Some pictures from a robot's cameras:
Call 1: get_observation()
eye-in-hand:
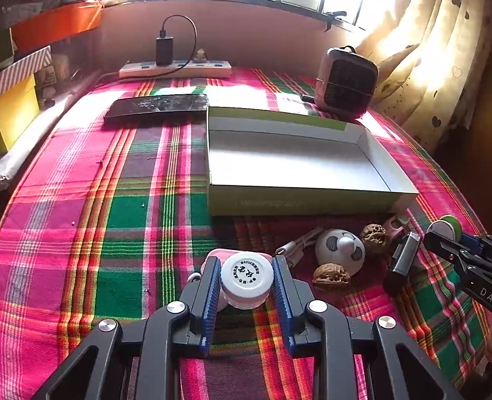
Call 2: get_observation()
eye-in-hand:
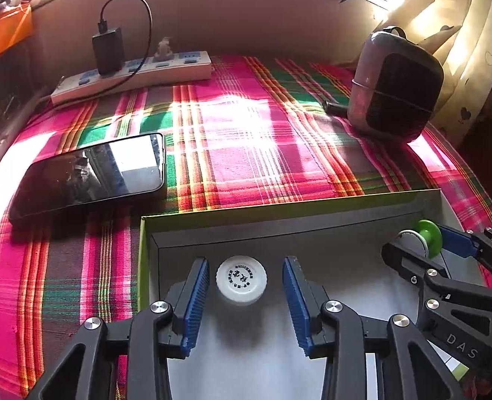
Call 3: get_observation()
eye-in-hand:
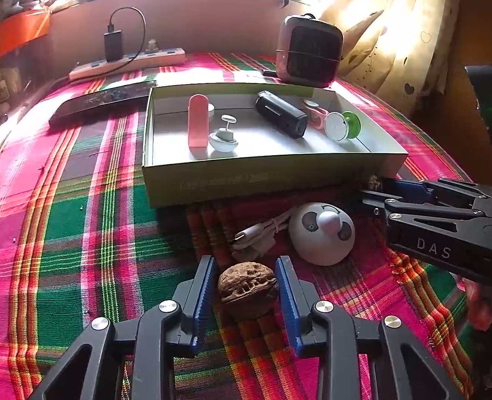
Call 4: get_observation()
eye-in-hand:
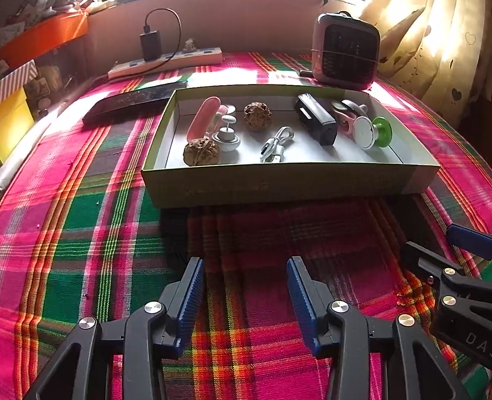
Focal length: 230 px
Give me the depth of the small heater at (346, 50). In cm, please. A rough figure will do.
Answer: Along the camera's viewing axis, the small heater at (346, 50) is 29 centimetres out.
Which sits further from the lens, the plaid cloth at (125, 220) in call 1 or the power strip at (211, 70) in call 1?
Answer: From the camera's viewpoint, the farther of the power strip at (211, 70) in call 1 and the plaid cloth at (125, 220) in call 1 is the power strip.
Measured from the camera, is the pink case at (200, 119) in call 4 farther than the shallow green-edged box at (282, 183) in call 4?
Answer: Yes
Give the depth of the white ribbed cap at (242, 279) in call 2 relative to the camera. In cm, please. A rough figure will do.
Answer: Seen from the camera, the white ribbed cap at (242, 279) in call 2 lies at a depth of 12 centimetres.
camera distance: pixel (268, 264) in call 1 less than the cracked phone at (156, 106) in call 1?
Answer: Yes
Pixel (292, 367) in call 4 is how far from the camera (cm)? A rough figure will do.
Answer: The camera is separated from pixel (292, 367) in call 4 by 9 centimetres.
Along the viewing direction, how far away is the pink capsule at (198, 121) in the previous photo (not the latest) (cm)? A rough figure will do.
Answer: The pink capsule at (198, 121) in the previous photo (not the latest) appears at a camera distance of 19 centimetres.
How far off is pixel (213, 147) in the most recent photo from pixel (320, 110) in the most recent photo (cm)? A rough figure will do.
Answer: Going straight from pixel (320, 110) in the most recent photo to pixel (213, 147) in the most recent photo covers 12 centimetres.
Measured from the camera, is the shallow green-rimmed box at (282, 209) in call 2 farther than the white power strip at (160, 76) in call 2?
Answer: No
